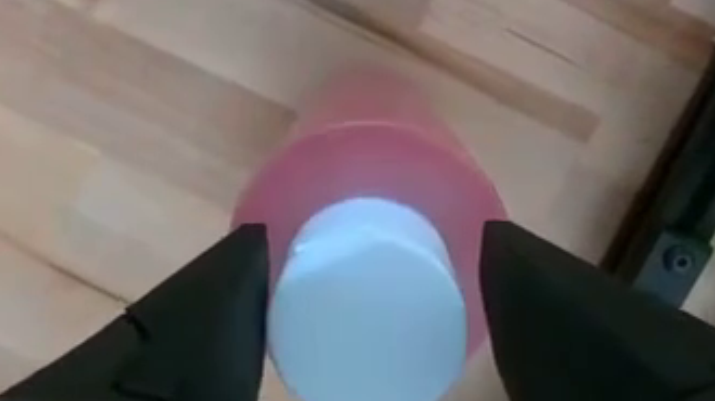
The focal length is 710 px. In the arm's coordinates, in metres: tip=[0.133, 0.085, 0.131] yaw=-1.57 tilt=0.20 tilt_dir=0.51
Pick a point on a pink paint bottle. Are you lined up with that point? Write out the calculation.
Pink paint bottle: at (367, 308)
Spot straight below the gripper: (391, 258)
Gap right in the picture ≈ -0.003 m
Gap up in the picture ≈ -0.001 m
Picture right, in the arm's axes = (cos(yaw), sin(yaw)) = (cos(-1.57), sin(-1.57)) = (0.001, -1.000)
Picture up, in the arm's axes = (-sin(yaw), cos(yaw)) = (1.000, 0.001)
Move = gap right × picture right + gap up × picture up = -0.003 × (0.001, -1.000) + (-0.001) × (1.000, 0.001) = (-0.001, 0.003) m
Goal = tip + move = (0.133, 0.085) + (-0.001, 0.003) = (0.132, 0.088) m
Length of the move = √((-0.001)² + 0.003²) = 0.003 m
Lined up (within 0.02 m)? 0.003 < 0.02, so yes
